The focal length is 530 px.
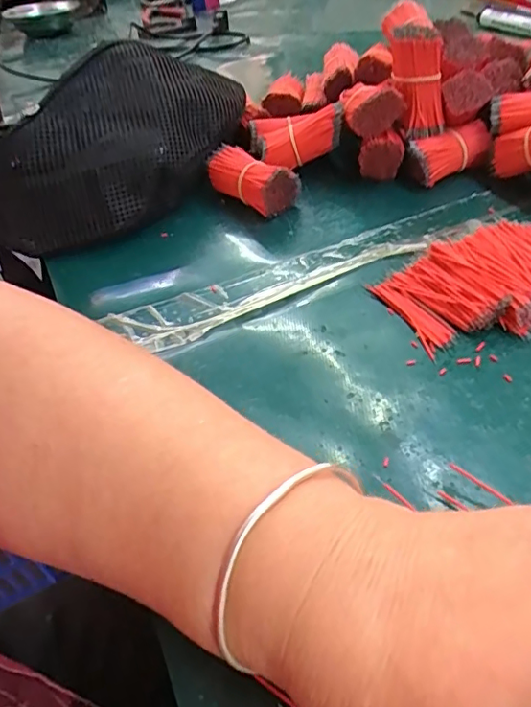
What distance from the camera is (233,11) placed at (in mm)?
936

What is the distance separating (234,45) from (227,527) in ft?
2.338

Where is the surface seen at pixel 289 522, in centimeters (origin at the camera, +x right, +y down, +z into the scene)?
(0.7, 5.0, 15.9)

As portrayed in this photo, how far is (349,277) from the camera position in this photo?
344 mm

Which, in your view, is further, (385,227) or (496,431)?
(385,227)

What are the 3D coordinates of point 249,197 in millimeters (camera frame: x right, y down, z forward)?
(-12, -118, 403)

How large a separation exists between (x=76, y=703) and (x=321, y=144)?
402mm

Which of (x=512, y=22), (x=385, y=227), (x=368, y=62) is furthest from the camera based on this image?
(x=512, y=22)

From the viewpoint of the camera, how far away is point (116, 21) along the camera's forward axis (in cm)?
103.1

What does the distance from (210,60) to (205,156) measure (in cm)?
35.6

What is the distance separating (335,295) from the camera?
1.087 feet

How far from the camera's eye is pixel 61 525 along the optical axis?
0.179m

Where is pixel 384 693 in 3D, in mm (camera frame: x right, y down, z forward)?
(29, 82, 129)

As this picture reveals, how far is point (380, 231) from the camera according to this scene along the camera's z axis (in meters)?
0.376

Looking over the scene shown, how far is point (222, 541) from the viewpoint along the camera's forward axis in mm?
158

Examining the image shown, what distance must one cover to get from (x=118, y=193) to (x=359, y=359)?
211 millimetres

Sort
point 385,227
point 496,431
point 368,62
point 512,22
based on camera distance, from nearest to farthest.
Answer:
point 496,431 < point 385,227 < point 368,62 < point 512,22

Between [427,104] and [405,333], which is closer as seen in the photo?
[405,333]

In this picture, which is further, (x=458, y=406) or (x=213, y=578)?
(x=458, y=406)

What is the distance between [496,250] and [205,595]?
0.869 feet

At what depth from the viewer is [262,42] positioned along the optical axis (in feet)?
2.446

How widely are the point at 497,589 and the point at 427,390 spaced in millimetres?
149

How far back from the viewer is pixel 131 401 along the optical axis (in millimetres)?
192
